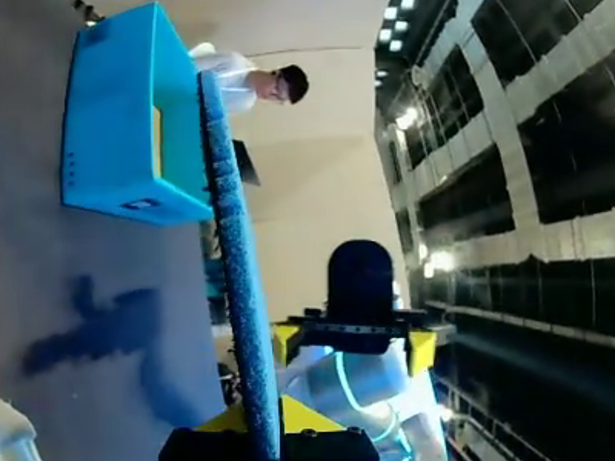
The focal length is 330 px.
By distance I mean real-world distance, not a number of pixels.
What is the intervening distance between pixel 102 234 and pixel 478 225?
537.3 centimetres

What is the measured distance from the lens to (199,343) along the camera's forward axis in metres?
0.818

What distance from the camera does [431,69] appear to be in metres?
5.172

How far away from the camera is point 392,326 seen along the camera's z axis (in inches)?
11.19

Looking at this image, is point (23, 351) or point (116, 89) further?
point (116, 89)

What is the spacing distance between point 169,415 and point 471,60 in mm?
5439

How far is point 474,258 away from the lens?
5.001 meters

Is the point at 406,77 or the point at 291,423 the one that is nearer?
the point at 291,423

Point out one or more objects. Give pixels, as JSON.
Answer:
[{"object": "insole", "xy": [237, 251]}]

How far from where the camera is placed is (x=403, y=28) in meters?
4.890

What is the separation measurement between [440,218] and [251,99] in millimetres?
5027

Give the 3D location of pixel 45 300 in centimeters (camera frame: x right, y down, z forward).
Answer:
(-29.3, 7.0, 27.2)

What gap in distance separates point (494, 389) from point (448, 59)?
5.579 meters

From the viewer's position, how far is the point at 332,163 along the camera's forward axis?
2673mm

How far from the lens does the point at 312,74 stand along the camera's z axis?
235.5 cm

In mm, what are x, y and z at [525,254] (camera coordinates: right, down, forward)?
(3063, 218, 3815)

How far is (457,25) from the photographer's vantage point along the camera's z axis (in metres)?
4.041

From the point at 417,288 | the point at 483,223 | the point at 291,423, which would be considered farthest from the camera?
the point at 417,288
